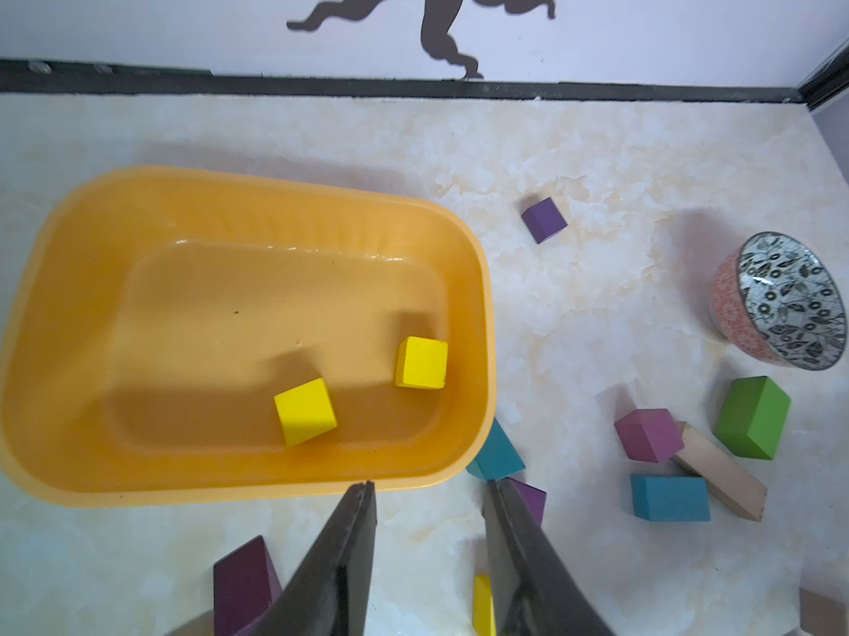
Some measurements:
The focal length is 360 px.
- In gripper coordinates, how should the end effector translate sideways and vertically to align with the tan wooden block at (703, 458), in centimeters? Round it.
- 23 centimeters right; 16 centimeters down.
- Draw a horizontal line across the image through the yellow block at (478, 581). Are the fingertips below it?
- No.
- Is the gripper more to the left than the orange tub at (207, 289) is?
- No.
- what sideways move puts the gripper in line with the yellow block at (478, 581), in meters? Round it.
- 0.03 meters right.
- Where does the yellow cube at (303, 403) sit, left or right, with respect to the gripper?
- Left.
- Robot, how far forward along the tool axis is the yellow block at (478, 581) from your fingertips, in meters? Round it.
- 0.07 meters.
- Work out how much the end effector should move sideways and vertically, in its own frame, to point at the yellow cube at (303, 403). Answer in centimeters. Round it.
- 7 centimeters left; 6 centimeters down.
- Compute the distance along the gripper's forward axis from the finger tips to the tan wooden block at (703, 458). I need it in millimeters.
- 148 millimeters.
